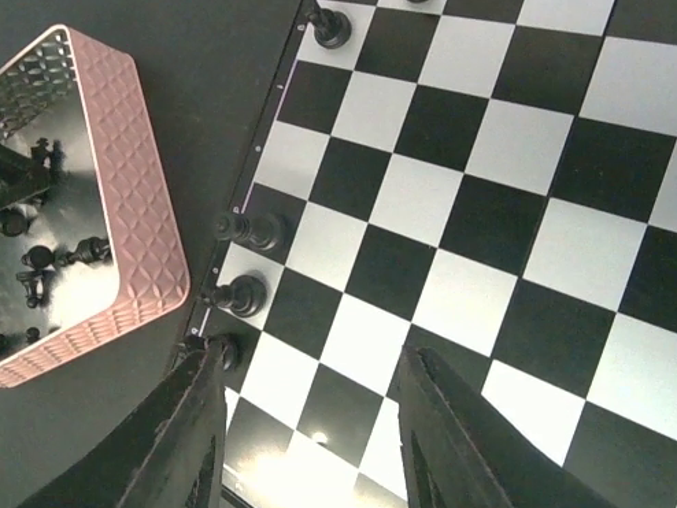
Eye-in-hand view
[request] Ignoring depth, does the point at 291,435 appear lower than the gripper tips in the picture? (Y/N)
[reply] Y
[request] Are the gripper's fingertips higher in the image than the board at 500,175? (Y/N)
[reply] N
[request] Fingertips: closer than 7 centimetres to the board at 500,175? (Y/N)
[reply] N
